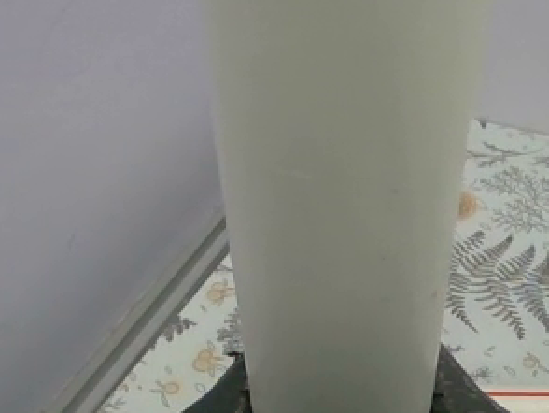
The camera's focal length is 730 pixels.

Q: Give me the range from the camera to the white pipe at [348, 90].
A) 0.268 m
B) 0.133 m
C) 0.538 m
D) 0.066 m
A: D) 0.066 m
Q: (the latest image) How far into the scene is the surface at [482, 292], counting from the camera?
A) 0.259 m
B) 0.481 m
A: B) 0.481 m
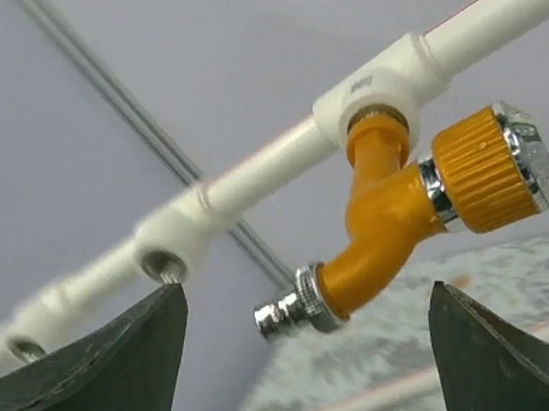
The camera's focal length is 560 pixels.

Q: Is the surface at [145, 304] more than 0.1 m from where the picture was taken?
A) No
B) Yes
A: B) Yes
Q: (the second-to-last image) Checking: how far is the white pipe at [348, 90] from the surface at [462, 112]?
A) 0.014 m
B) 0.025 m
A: A) 0.014 m
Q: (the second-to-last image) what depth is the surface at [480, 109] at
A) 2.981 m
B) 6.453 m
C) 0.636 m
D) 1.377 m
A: C) 0.636 m
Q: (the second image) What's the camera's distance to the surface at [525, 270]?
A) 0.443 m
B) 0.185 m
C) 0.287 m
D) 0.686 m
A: D) 0.686 m
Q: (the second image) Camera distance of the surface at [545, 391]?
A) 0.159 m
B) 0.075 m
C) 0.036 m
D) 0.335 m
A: B) 0.075 m
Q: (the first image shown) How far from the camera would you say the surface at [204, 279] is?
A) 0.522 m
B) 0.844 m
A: A) 0.522 m
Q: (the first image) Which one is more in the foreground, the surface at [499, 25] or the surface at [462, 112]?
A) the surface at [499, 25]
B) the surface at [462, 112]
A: B) the surface at [462, 112]
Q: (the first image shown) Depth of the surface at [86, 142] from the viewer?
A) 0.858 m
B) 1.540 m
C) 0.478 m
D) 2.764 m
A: C) 0.478 m
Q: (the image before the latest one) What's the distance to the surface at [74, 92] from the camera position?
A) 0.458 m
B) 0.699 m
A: A) 0.458 m
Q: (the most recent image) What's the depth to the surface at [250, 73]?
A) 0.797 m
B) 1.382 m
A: A) 0.797 m
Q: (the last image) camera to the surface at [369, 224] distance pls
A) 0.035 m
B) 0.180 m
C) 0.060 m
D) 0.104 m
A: B) 0.180 m
